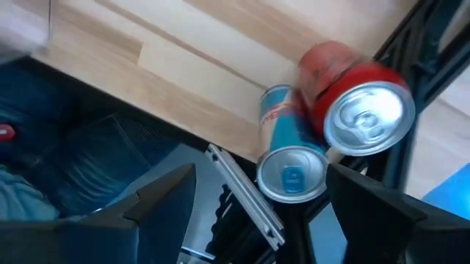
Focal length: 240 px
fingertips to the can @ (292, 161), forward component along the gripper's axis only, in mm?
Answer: Something like 55 mm.
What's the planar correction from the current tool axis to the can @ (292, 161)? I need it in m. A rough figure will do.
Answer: The gripper should go 0.03 m right and 0.02 m down.
